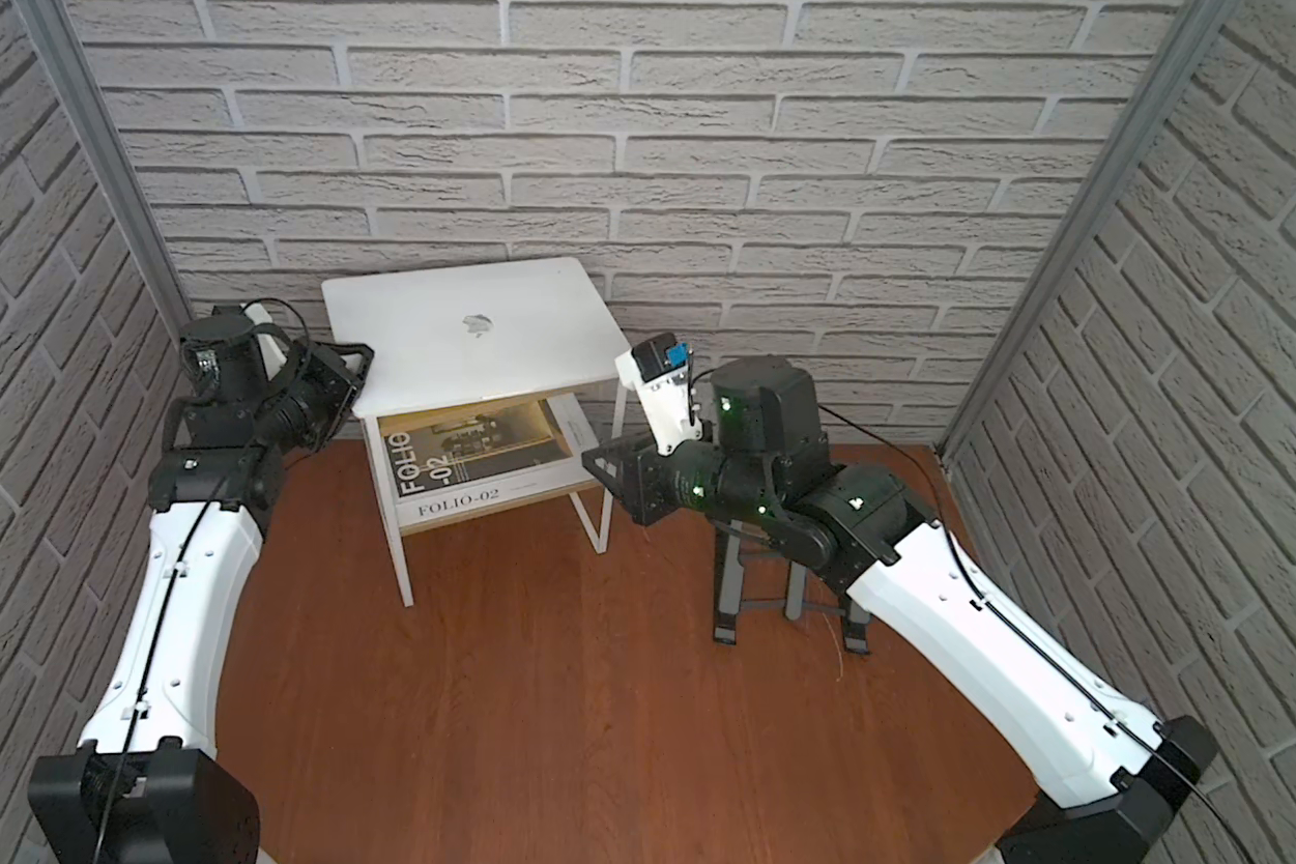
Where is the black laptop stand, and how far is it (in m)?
(732, 549), 1.021 m
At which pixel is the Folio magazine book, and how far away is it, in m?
(495, 458), 0.939 m
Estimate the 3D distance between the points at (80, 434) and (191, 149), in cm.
36.5
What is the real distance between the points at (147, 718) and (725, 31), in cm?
84.4
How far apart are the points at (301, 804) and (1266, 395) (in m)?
1.074
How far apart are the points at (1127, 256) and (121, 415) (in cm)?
124.4
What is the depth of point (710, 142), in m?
0.893
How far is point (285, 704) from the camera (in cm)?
94.4
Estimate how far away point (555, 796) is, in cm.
87.4
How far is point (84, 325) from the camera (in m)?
0.871
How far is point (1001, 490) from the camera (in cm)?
114.6
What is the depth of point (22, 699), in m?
0.773
